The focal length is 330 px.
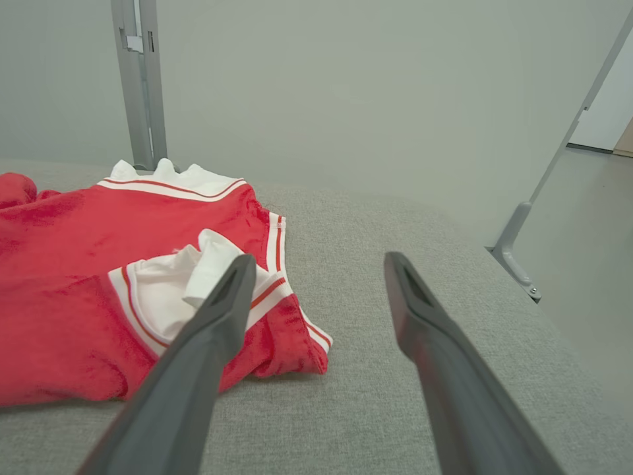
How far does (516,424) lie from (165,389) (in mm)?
65

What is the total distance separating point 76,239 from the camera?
25.2 centimetres

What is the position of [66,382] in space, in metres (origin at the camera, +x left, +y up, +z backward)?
(0.130, -0.075, -0.161)

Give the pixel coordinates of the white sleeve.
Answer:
(175, 289)

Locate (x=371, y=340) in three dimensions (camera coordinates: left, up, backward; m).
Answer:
(-0.041, -0.076, -0.241)

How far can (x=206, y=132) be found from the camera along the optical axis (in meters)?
0.711

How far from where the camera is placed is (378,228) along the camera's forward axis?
0.385m

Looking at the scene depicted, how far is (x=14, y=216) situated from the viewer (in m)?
0.240

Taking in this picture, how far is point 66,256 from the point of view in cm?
23.6

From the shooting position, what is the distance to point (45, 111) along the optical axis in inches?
24.60

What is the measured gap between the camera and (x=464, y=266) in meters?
0.356

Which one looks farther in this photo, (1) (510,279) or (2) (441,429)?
(1) (510,279)

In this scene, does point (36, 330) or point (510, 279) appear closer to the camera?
point (36, 330)

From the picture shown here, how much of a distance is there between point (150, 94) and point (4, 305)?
613mm

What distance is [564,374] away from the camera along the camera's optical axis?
0.841ft

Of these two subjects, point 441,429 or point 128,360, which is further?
point 128,360

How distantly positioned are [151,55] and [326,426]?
2.334 ft

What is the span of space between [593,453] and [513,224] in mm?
860
